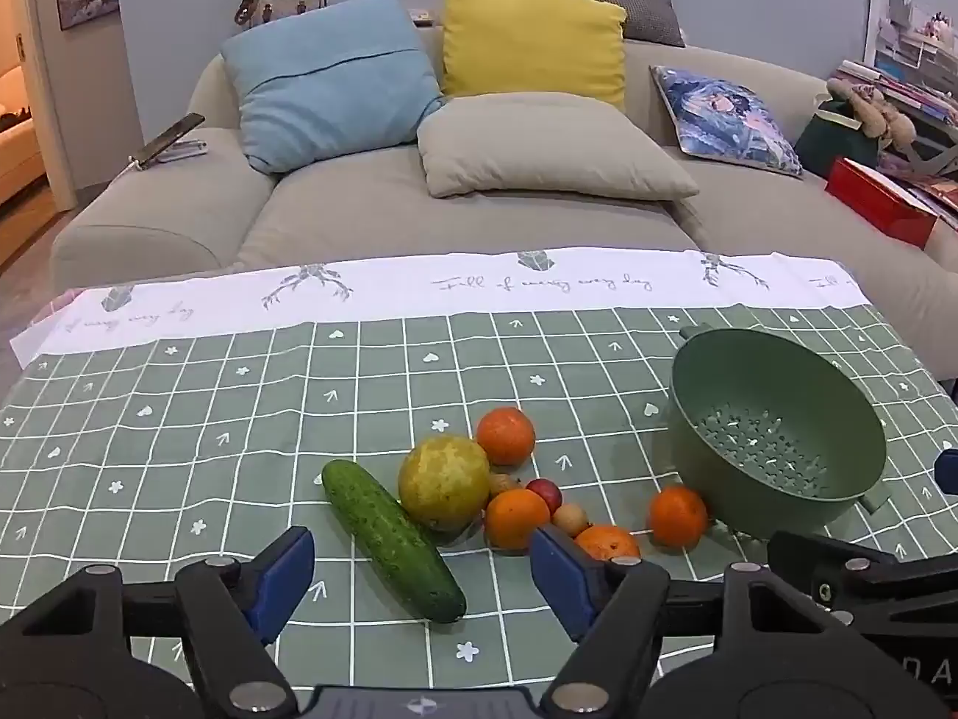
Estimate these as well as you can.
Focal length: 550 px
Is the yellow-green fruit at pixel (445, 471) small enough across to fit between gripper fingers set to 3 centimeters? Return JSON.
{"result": false}
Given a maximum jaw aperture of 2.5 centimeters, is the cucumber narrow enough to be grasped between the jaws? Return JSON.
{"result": false}
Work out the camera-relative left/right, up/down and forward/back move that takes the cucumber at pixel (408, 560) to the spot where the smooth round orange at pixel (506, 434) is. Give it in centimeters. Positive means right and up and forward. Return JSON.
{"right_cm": 7.2, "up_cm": 7.4, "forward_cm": 7.7}
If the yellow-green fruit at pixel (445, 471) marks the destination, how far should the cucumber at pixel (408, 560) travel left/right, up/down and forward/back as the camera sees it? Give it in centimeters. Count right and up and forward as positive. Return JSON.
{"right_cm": 2.3, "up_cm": 5.3, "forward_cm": 2.4}
